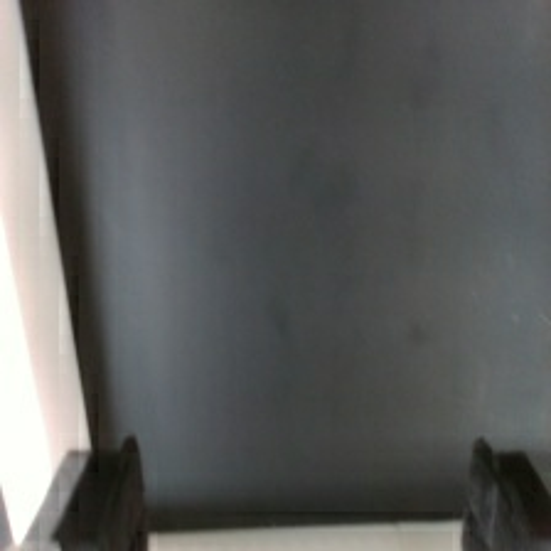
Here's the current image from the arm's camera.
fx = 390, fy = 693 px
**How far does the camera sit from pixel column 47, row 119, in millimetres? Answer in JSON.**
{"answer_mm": 152}

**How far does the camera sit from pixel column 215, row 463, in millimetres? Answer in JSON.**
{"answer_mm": 194}

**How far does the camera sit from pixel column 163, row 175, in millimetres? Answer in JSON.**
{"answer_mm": 158}

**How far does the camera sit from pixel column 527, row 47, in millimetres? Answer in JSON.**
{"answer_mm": 148}

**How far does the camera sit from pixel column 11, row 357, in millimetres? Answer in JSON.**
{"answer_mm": 177}

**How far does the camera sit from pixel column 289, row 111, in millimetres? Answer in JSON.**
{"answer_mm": 153}

